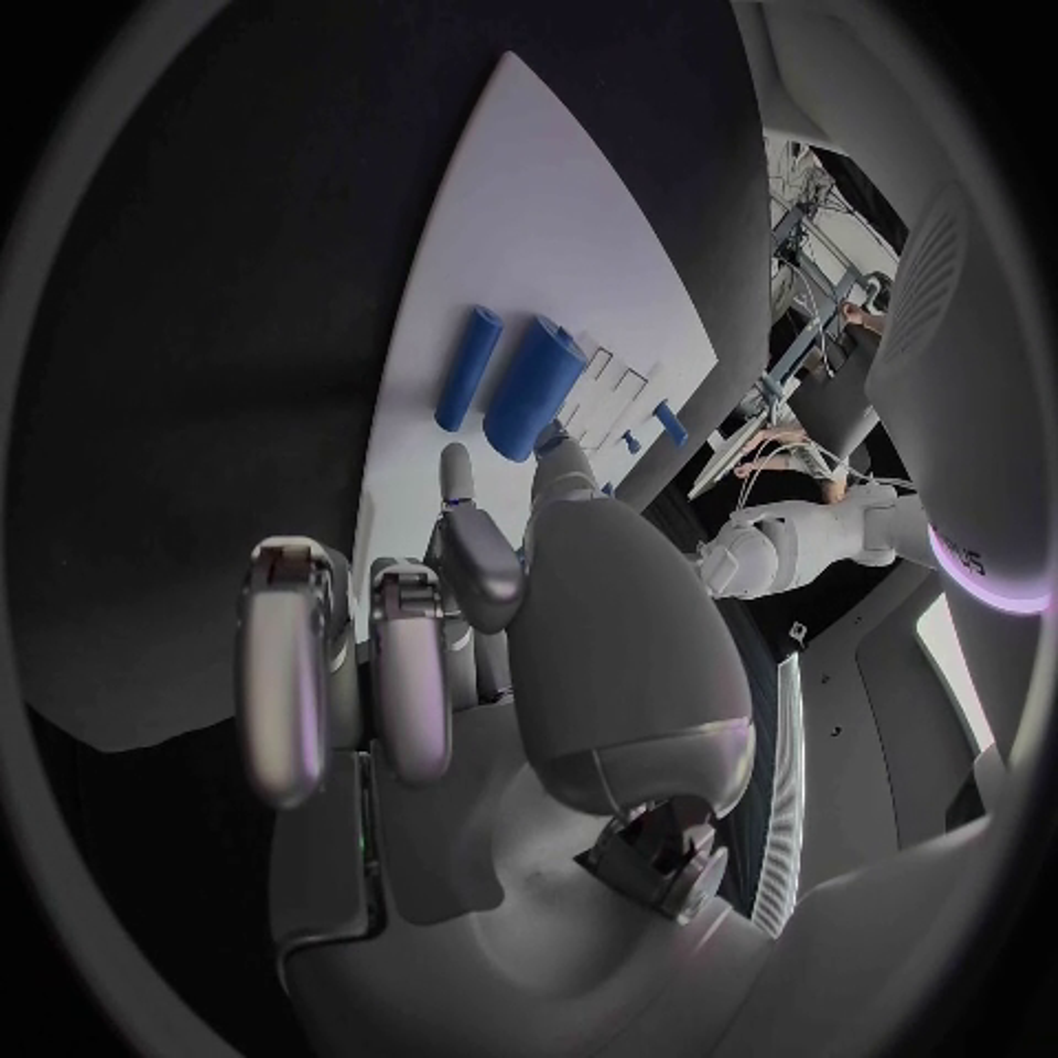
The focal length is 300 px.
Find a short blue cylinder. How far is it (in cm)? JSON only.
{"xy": [549, 362], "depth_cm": 13.1}
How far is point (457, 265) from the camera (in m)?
0.098
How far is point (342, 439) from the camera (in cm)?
12.9
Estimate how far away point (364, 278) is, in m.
0.086
